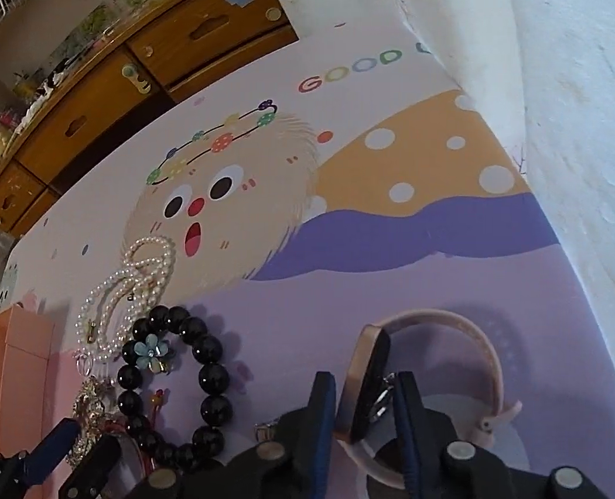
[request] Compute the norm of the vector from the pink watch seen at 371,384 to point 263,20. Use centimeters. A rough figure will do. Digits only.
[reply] 73
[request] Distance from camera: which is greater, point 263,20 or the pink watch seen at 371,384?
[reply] point 263,20
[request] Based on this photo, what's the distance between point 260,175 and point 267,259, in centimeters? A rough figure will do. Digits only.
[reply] 6
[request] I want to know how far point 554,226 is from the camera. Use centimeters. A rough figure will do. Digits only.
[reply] 13
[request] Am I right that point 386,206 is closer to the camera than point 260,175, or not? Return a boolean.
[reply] True
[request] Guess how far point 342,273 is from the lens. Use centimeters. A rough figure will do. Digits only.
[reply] 17
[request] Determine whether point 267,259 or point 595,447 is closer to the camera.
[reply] point 595,447
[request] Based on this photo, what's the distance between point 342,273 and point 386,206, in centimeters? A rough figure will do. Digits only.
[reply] 4
